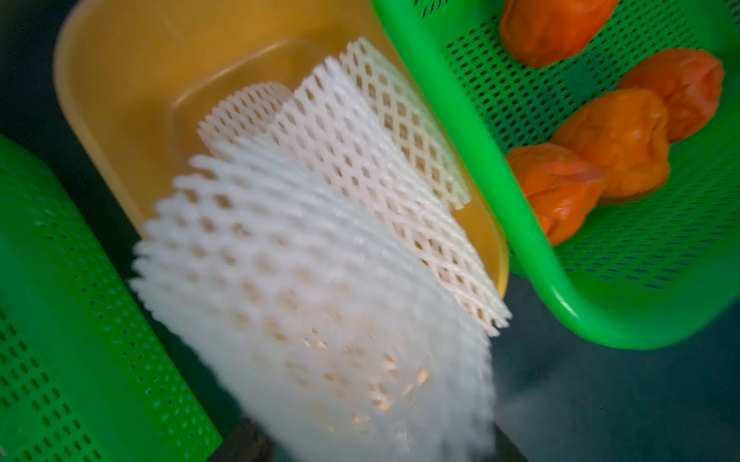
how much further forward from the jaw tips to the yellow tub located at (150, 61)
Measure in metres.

0.115 metres

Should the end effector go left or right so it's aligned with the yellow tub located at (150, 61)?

left

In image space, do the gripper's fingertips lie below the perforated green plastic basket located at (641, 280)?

yes

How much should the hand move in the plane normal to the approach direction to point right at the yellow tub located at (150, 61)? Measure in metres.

left 0.124 metres, up 0.109 metres

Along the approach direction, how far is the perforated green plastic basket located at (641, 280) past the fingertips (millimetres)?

69 millimetres

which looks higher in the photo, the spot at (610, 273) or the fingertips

the spot at (610, 273)

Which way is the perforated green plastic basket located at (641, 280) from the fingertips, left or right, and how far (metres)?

right 0.168 metres

